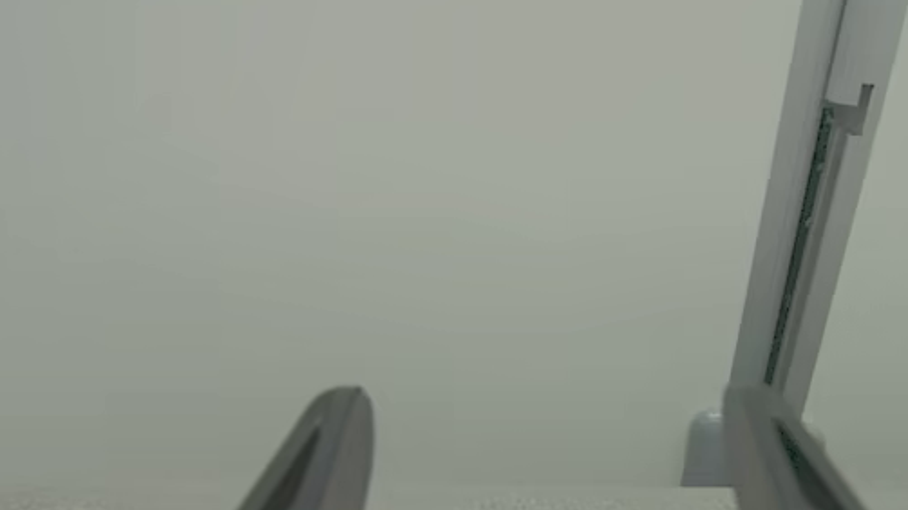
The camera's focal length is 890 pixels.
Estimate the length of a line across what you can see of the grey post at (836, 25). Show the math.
Actual size: about 6.5 cm
Endpoints: (800, 18), (898, 38)
Size in pixels = sqrt((898 - 800)^2 + (38 - 18)^2) = 100 px
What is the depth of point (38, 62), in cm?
55.6
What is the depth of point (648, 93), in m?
0.60
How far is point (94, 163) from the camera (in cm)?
58.7
